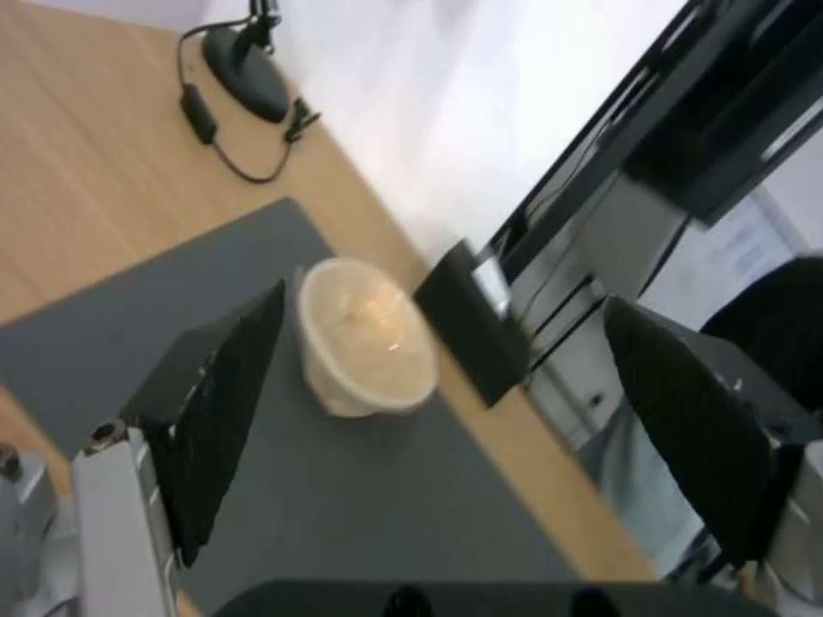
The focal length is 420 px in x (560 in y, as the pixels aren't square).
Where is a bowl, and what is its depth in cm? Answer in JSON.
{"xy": [368, 335], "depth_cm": 51.2}
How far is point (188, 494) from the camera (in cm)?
8.3
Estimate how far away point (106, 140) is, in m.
0.42
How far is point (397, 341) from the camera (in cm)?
52.4
